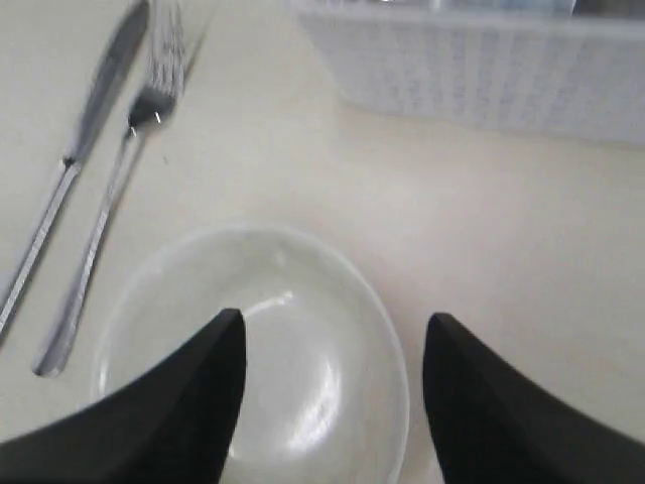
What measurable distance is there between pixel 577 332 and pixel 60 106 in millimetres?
291

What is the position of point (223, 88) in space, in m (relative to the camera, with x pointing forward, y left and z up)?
(0.264, 0.052, 0.071)

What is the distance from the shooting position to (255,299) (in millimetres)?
245

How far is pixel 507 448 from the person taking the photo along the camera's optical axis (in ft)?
0.230

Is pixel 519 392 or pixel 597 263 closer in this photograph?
pixel 519 392

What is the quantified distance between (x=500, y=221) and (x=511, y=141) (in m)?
0.037

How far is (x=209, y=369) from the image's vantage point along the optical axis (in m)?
0.089

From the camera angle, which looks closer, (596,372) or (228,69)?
(596,372)

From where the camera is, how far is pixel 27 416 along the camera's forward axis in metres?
0.267

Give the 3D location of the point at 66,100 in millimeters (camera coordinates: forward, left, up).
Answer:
(286, 146, 70)

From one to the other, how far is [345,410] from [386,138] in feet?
0.419

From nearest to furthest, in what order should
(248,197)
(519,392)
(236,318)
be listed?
(519,392), (236,318), (248,197)

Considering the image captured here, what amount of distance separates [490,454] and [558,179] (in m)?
0.174

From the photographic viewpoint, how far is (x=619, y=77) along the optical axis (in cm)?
16.4

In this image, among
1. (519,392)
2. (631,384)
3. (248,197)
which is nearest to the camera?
(519,392)

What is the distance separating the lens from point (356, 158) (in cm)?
24.2

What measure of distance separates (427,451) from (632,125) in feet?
0.518

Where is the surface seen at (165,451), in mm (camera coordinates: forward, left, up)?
(66, 21, -30)

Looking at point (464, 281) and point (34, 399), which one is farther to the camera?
point (34, 399)

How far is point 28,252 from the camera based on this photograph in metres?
0.281

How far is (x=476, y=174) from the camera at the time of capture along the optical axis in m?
0.229

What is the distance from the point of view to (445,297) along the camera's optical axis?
22.5cm

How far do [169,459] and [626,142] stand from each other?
0.722 feet
